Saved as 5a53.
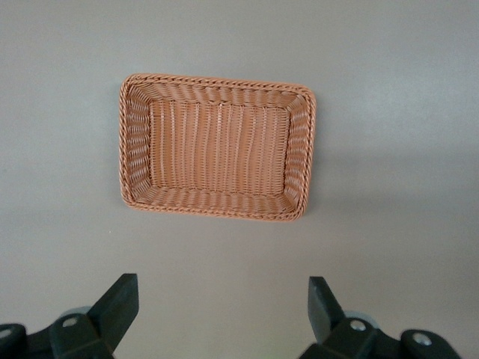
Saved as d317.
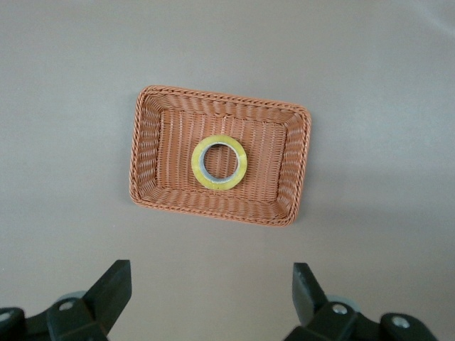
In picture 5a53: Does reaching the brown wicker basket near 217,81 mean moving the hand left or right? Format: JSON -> {"estimate": "left"}
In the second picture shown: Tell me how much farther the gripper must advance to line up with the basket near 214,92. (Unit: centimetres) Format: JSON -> {"estimate_cm": 39.2}
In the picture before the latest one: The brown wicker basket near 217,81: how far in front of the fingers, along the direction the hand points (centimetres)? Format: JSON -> {"estimate_cm": 35.7}
